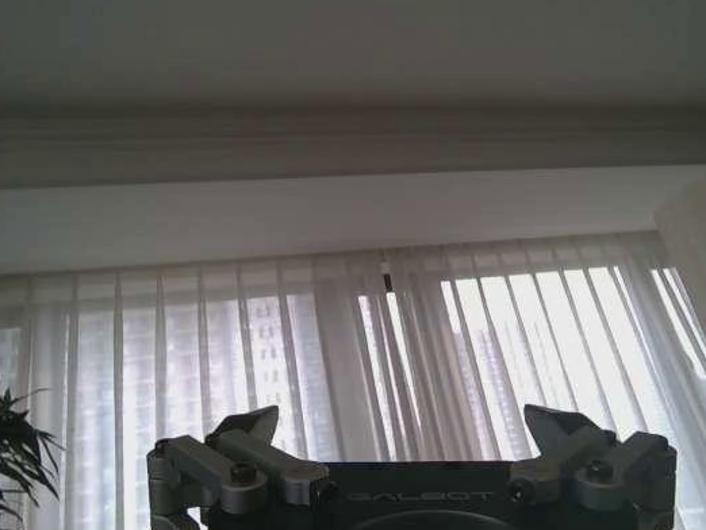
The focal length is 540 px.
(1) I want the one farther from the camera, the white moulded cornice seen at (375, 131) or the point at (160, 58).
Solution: the white moulded cornice seen at (375, 131)
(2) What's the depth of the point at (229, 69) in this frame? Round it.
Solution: 179 cm
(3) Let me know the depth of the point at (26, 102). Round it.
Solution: 178 cm
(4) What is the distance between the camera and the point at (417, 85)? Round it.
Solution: 199 cm
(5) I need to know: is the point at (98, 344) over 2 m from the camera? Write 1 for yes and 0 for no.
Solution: 1
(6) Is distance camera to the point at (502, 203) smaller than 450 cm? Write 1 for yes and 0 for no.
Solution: 1
